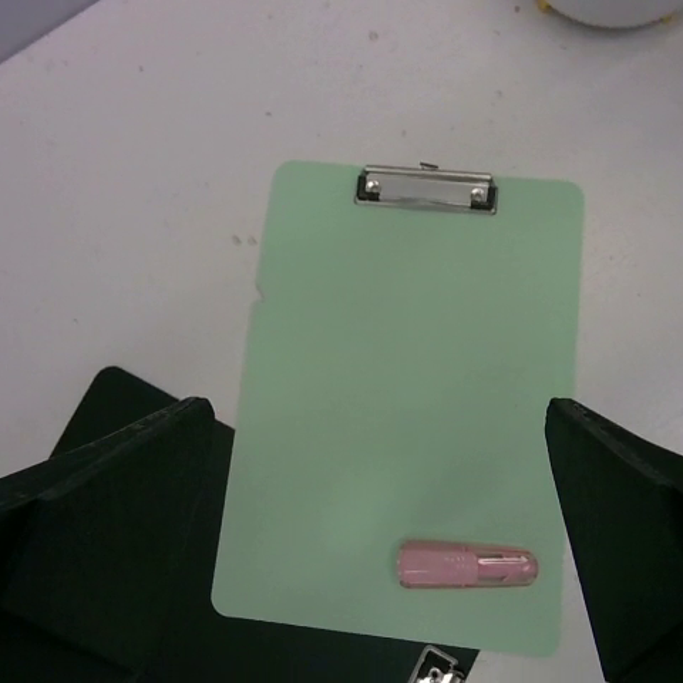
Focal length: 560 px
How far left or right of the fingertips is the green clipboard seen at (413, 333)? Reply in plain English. About 1.5 centimetres right.
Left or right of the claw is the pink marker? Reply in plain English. Going by the photo, right.
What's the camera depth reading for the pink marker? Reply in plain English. About 33.7 centimetres from the camera.
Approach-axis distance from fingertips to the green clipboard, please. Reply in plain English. 16.5 centimetres forward.
